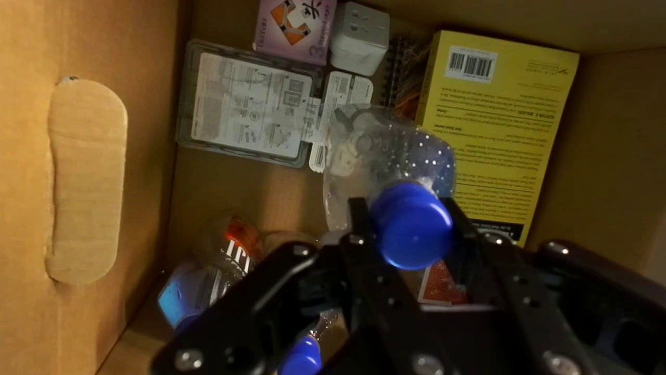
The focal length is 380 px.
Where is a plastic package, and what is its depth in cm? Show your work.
Location: (248, 92)
Edge pixels: (182, 91), (307, 116)
Apparent span = sqrt((307 - 182)**2 + (116 - 91)**2) = 127 px
Real span ~ 11.4 cm
Depth = focal length * real span / apparent span = 380 * 11.4 / 127 = 34.1 cm
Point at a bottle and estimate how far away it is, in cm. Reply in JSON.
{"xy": [389, 160], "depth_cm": 18.0}
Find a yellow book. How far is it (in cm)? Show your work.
Location: (498, 81)
Edge pixels: (418, 110), (550, 150)
Apparent span = sqrt((550 - 418)**2 + (150 - 110)**2) = 138 px
Real span ~ 14.2 cm
Depth = focal length * real span / apparent span = 380 * 14.2 / 138 = 39.1 cm
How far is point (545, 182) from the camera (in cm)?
40.3
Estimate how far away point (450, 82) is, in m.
0.35
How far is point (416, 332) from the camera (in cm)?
7.8
